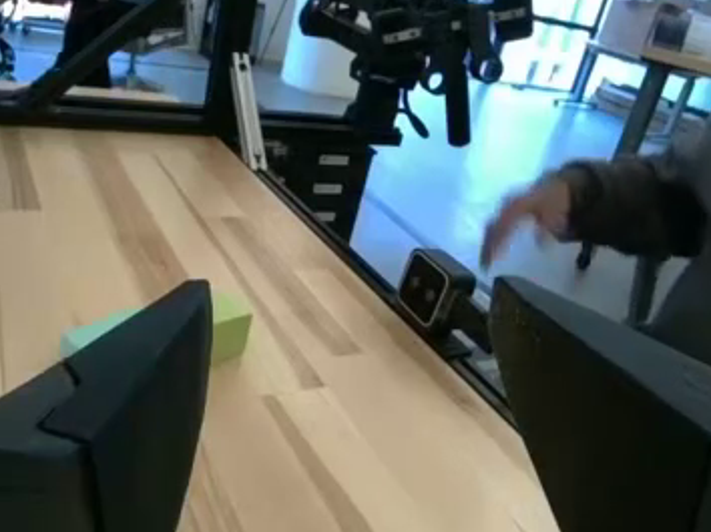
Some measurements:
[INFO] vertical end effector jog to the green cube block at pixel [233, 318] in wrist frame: Down: 15 centimeters
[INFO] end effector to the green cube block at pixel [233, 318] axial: 24 centimeters
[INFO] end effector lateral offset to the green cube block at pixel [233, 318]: Left: 5 centimeters
